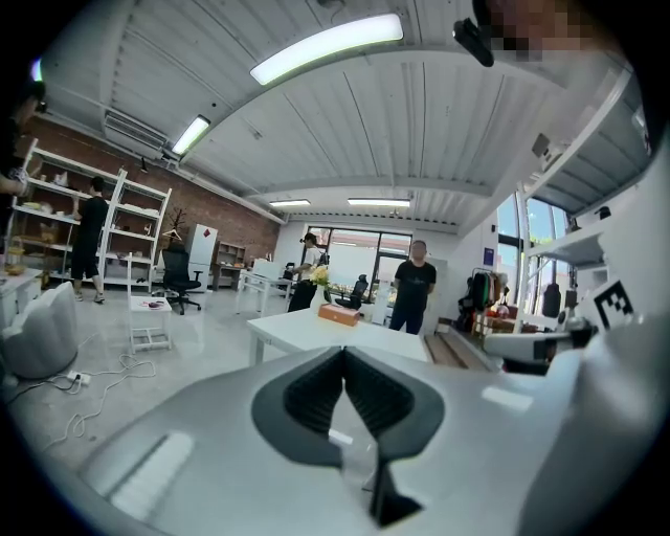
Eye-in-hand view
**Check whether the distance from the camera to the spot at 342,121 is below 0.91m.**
Nope

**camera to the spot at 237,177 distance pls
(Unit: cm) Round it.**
299cm

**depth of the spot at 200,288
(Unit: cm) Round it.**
286cm

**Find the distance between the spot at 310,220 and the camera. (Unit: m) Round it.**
5.01m

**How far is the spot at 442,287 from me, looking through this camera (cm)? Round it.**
326cm

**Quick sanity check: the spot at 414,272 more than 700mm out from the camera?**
Yep

